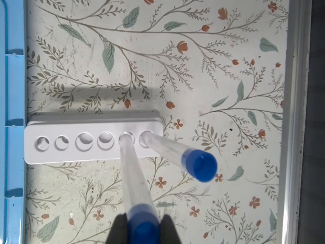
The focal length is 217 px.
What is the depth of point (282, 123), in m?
0.321
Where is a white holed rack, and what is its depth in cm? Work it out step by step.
Pixel: (93, 157)
Edge pixels: (24, 139), (163, 131)
Span in pixels = √((163 - 24)² + (139 - 131)²) = 139 px
Actual span ≈ 13.9 cm
Depth = focal length × actual span / span in pixels = 217 × 13.9 / 139 = 21.7 cm
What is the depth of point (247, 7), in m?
0.307
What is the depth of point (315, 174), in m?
0.358
